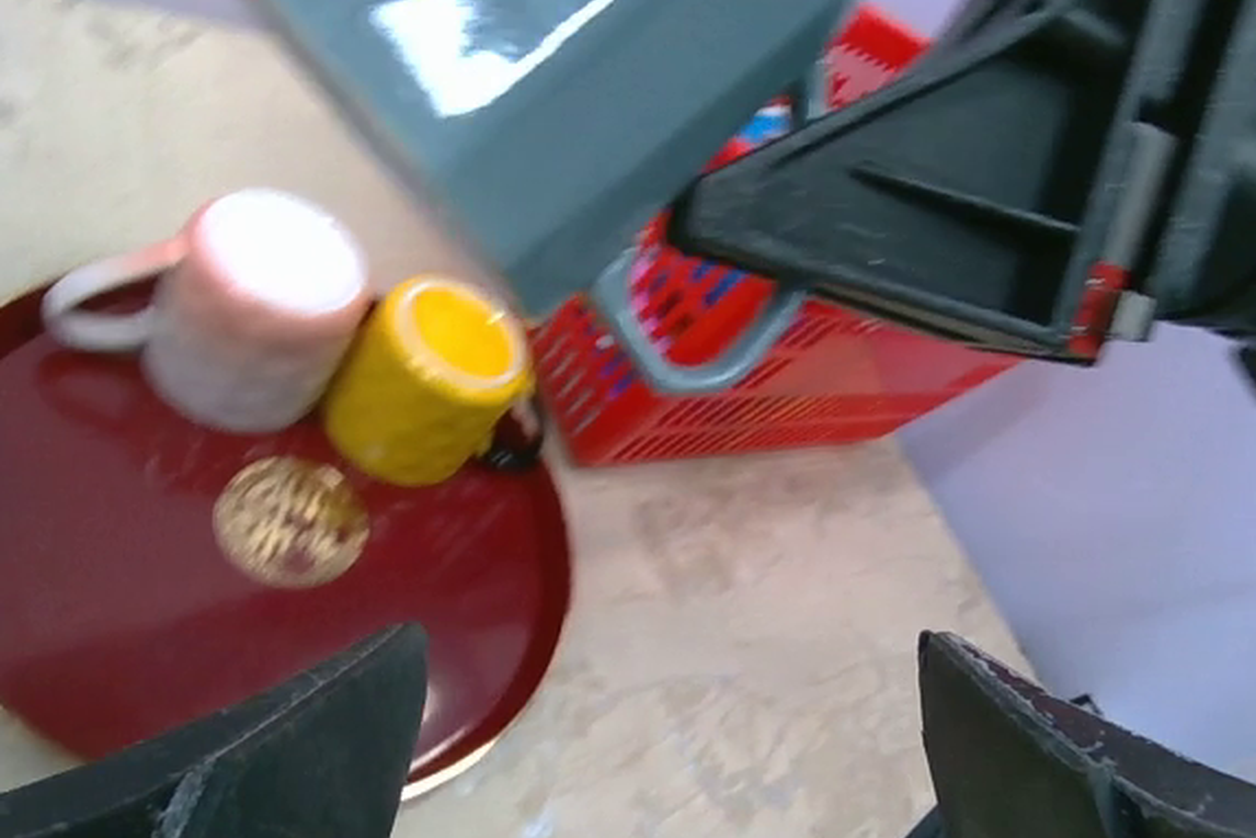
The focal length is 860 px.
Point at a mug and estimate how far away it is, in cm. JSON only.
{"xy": [259, 301], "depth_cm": 37.6}
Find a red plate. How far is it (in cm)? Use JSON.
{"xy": [134, 626], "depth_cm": 36.4}
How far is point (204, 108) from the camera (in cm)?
52.7
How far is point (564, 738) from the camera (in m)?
0.475
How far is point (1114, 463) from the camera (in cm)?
80.1
